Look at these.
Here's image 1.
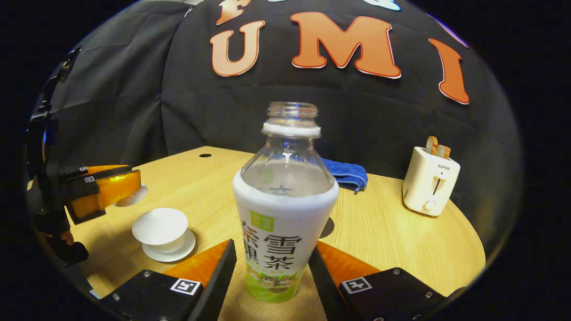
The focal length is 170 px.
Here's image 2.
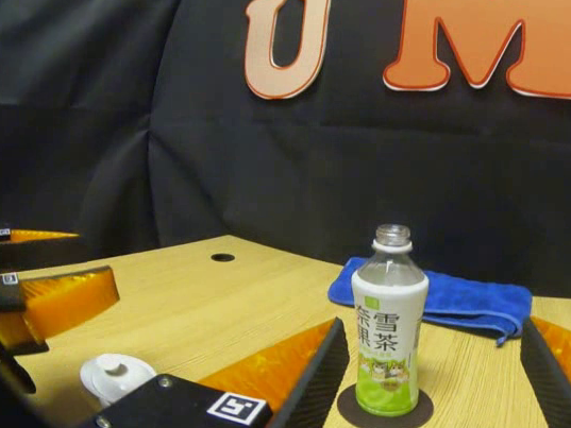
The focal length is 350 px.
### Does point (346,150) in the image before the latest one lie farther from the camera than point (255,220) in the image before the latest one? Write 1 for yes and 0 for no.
1

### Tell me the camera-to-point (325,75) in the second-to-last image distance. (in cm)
About 47.3 cm

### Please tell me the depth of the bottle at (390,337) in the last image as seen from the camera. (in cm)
About 22.5 cm

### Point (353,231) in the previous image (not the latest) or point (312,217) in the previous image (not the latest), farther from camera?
Point (353,231) in the previous image (not the latest)

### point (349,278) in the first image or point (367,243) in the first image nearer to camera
Point (349,278) in the first image

